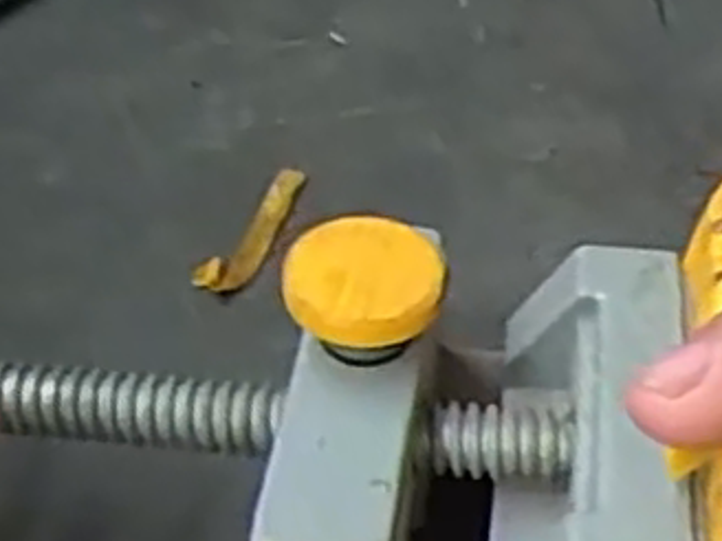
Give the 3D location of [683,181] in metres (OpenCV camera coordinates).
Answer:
(0.072, -0.020, 0.313)

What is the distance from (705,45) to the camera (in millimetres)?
348

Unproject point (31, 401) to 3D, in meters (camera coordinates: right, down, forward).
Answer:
(-0.051, 0.020, 0.230)

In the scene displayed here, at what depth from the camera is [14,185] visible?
319 millimetres

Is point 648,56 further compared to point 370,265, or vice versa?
point 648,56

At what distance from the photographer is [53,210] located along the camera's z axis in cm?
31.3

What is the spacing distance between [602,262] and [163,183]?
0.386 feet

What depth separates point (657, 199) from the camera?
309 millimetres

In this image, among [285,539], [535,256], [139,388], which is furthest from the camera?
[535,256]

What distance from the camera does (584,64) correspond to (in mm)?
343

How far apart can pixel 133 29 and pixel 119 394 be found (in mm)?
147

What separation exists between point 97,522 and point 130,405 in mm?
37

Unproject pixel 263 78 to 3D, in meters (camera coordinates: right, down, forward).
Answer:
(-0.023, -0.046, 0.340)

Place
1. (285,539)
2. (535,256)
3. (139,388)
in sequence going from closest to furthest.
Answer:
(285,539)
(139,388)
(535,256)

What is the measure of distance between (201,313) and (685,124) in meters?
0.121

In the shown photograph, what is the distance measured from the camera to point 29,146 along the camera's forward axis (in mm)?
328

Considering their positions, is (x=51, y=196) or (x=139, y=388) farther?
(x=51, y=196)

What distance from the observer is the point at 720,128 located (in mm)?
326

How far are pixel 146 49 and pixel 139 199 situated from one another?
0.170ft

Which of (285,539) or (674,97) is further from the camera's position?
(674,97)

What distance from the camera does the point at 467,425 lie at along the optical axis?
0.735 ft

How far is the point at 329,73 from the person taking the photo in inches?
13.41
